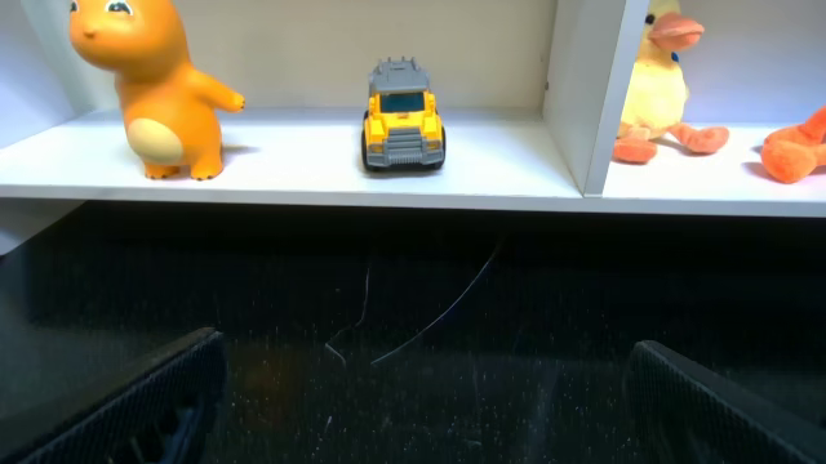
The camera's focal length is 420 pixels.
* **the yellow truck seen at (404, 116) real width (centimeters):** 5.3
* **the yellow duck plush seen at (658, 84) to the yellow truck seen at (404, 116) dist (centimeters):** 20.2
